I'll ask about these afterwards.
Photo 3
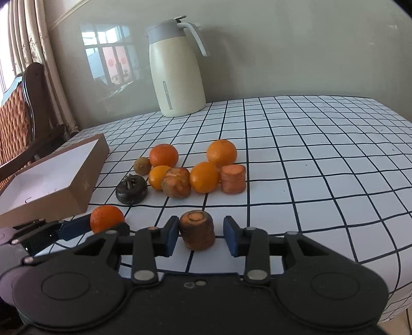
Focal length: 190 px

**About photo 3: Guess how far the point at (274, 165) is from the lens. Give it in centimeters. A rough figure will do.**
24 cm

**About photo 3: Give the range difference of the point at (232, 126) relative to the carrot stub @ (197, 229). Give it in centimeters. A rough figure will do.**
24 cm

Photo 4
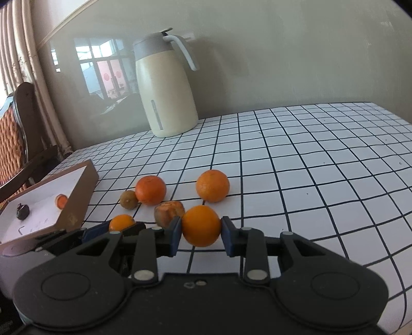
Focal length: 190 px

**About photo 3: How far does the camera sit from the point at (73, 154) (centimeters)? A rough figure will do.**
38 cm

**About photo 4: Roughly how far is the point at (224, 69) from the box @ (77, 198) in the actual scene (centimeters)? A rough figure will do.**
49 cm

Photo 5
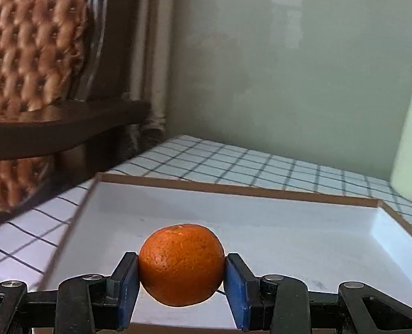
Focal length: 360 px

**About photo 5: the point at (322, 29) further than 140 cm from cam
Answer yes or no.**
no

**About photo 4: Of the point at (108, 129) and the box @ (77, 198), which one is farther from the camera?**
the point at (108, 129)

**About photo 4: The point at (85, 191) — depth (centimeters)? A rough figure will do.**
30 cm

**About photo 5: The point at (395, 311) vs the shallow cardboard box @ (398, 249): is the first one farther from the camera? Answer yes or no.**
no

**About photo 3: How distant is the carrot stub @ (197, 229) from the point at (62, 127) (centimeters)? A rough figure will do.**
85 cm

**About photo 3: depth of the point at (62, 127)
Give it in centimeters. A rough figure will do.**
67 cm

